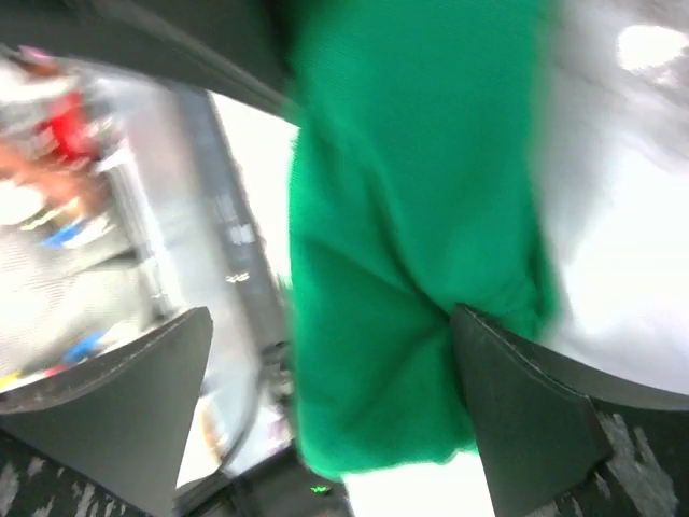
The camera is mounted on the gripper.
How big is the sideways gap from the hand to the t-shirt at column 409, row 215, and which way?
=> 0.9 in to the right
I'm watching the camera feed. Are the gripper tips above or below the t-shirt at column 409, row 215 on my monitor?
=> below
